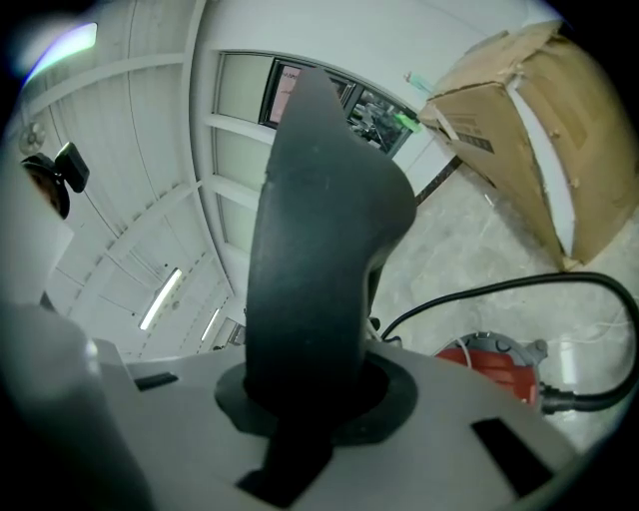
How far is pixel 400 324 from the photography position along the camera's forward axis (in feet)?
2.90

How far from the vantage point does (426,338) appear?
65.8 cm

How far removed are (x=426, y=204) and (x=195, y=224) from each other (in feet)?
11.57

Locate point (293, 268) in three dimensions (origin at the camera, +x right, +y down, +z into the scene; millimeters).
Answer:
(-11, 5, 56)

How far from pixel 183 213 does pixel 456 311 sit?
338.2 centimetres

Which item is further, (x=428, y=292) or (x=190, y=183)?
(x=190, y=183)

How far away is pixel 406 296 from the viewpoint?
0.96 metres

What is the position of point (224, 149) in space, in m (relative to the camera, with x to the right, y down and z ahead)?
(-1.259, -1.407, 1.516)

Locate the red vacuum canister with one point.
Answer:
(499,364)

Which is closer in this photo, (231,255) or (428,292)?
(428,292)

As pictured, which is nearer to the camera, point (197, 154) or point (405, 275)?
point (405, 275)

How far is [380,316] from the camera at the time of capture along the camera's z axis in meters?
1.12

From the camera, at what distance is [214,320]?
13.712 ft

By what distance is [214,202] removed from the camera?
2185mm

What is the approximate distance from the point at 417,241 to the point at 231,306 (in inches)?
233.16

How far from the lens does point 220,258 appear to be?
3621 millimetres

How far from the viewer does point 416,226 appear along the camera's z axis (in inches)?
47.15

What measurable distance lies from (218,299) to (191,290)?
1604mm
